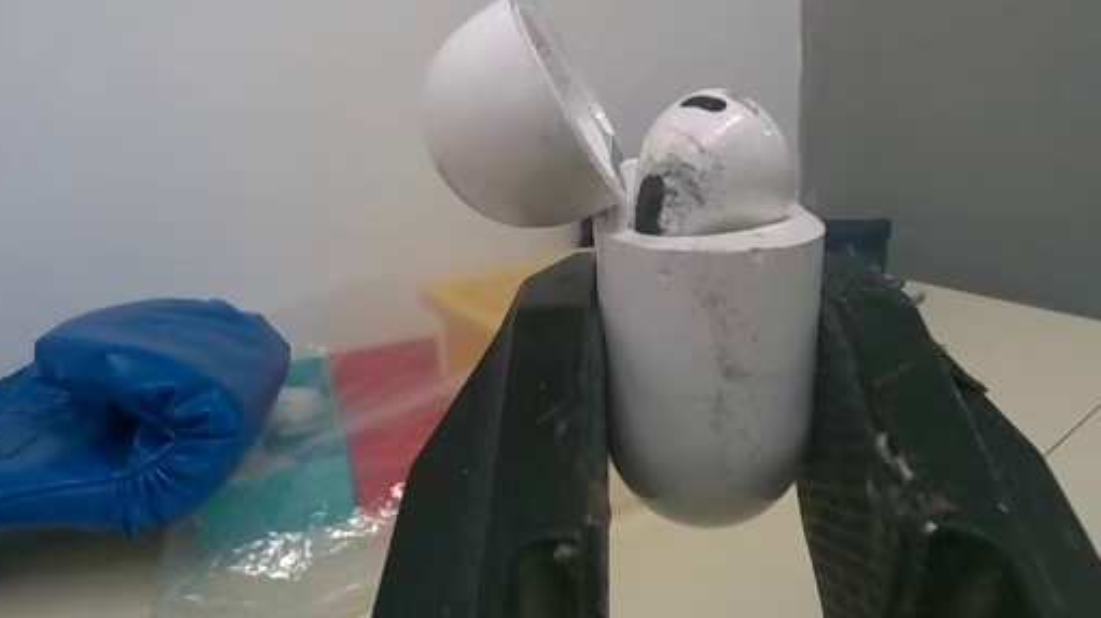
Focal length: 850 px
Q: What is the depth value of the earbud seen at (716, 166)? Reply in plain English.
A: Maybe 7.4 cm.
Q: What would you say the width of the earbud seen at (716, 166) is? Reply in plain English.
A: 1.5 cm or so.
